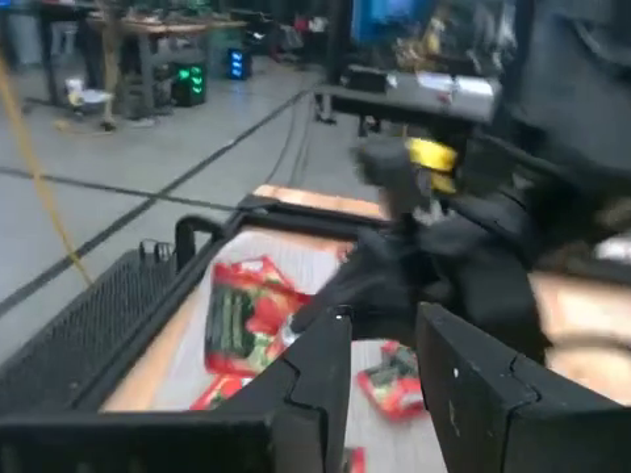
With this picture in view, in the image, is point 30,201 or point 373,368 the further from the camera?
point 30,201

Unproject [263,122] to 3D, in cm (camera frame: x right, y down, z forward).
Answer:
(-52.9, -117.3, 443.9)

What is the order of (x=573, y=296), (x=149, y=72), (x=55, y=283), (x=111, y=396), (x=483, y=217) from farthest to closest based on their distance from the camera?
(x=149, y=72)
(x=55, y=283)
(x=573, y=296)
(x=111, y=396)
(x=483, y=217)

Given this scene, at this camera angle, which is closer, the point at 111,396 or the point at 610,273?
the point at 111,396

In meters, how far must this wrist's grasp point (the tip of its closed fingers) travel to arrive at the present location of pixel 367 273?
0.14

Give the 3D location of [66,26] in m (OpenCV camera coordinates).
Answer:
(-2.154, -1.818, 3.800)

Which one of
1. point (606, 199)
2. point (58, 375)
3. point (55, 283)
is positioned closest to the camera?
point (606, 199)

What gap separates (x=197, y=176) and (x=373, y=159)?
9.918ft

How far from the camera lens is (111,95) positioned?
3959 millimetres

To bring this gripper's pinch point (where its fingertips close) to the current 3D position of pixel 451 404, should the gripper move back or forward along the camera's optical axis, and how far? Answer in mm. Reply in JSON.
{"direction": "back", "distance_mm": 30}

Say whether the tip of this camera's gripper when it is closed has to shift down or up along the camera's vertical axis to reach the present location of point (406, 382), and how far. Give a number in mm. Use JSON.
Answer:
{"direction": "down", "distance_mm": 126}

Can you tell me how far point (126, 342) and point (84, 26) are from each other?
13.917ft

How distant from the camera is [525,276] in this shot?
0.22m

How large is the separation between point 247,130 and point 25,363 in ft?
12.06

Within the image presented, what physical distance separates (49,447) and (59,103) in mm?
4813

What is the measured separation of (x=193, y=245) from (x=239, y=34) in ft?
17.37

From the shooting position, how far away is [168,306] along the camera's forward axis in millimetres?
482

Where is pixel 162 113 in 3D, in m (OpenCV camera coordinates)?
(-1.538, -1.239, 4.382)

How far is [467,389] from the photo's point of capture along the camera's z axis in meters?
0.07

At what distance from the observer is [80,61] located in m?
4.05

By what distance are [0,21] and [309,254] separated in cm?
541.5

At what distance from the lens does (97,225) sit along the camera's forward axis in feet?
7.75

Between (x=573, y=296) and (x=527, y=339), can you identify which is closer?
(x=527, y=339)

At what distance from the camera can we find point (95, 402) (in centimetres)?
36.9

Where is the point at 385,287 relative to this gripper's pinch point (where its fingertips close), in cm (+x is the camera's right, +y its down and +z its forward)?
(2.4, 0.9, 13.1)

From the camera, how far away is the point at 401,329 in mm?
247

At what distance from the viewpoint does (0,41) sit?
455.7 centimetres
